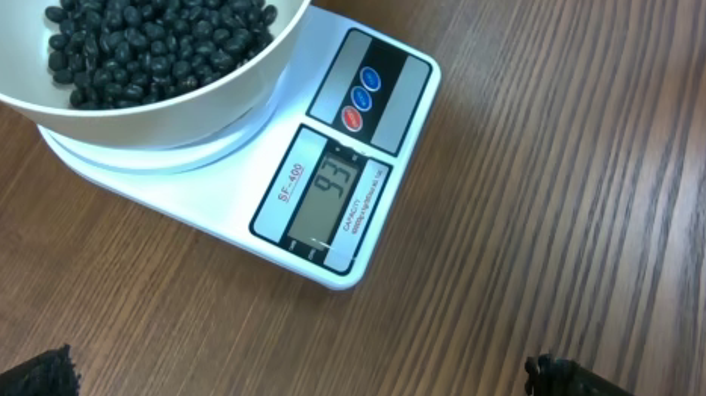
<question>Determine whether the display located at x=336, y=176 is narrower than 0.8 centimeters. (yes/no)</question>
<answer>no</answer>
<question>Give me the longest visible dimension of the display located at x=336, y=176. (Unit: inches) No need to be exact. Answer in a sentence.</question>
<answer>The length of the display located at x=336, y=176 is about 2 inches.</answer>
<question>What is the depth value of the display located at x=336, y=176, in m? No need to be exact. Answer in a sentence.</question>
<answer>The estimated depth of the display located at x=336, y=176 from the camera is 0.26 meters.</answer>
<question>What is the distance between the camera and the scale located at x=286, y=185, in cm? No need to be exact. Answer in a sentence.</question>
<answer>The depth of the scale located at x=286, y=185 is 26 centimeters.</answer>
